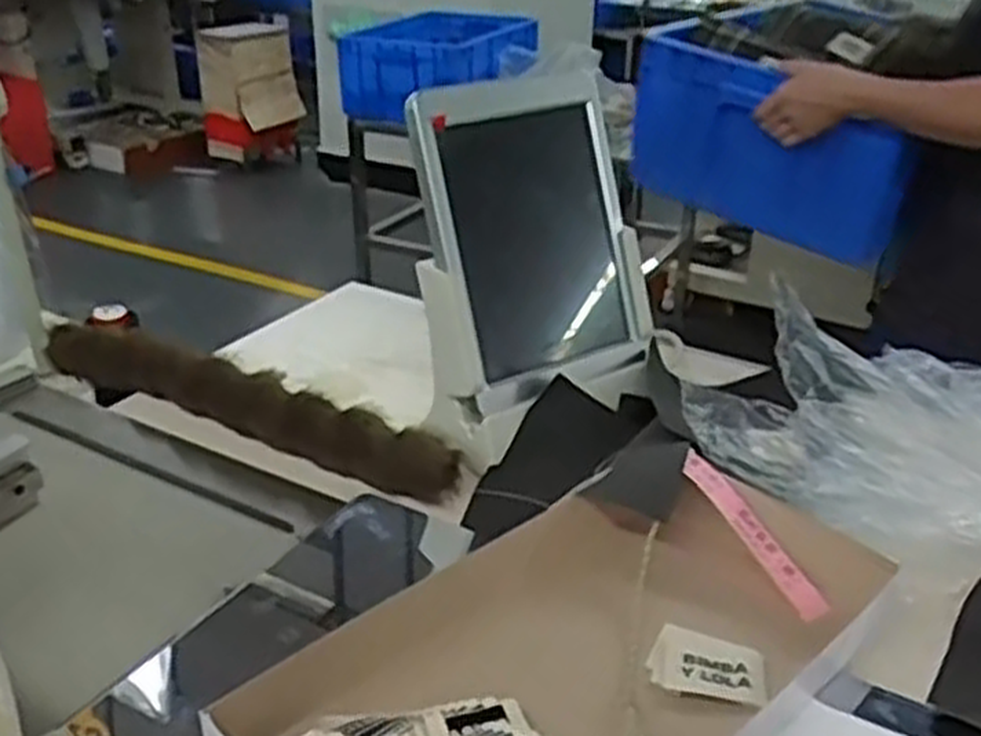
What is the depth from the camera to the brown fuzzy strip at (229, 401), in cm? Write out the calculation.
Opposite edges: (49, 330), (459, 479)
Physical size across the view ~ 31.6 cm
Apparent size = sqrt((459 - 49)**2 + (479 - 330)**2) = 436 px
Focal length ~ 1020 px
Depth = focal length * physical size / apparent size = 1020 * 31.6 / 436 = 73.9 cm
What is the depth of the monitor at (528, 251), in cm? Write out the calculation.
Opposite edges: (505, 80), (553, 369)
Physical size across the view ~ 18.9 cm
Apparent size = sqrt((553 - 505)**2 + (369 - 80)**2) = 293 px
Depth = focal length * physical size / apparent size = 1020 * 18.9 / 293 = 65.8 cm
